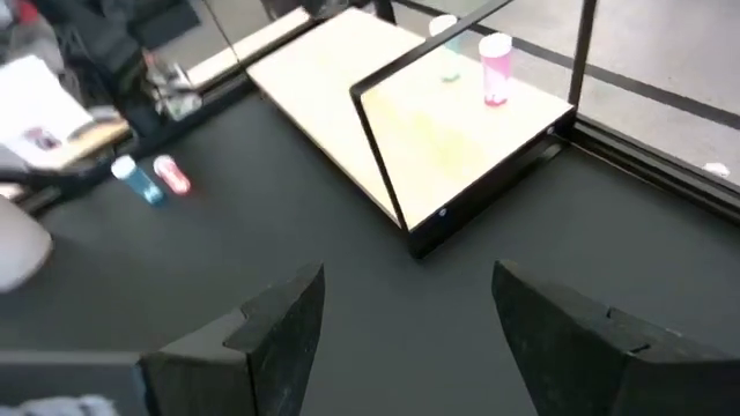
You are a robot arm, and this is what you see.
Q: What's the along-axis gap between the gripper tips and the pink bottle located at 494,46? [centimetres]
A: Something like 26.2 cm.
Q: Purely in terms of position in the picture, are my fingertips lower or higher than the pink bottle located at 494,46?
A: In the picture, the fingertips appear lower than the pink bottle located at 494,46.
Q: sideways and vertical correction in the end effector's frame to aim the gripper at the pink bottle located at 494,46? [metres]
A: It's 0.097 m right and 0.075 m up.
